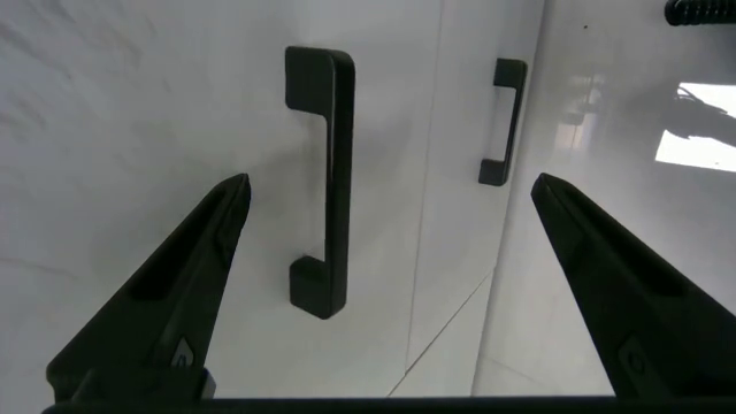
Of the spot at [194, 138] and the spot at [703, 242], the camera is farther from the spot at [703, 242].
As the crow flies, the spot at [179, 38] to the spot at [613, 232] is 5.0 inches.
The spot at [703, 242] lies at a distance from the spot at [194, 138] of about 18.7 inches.
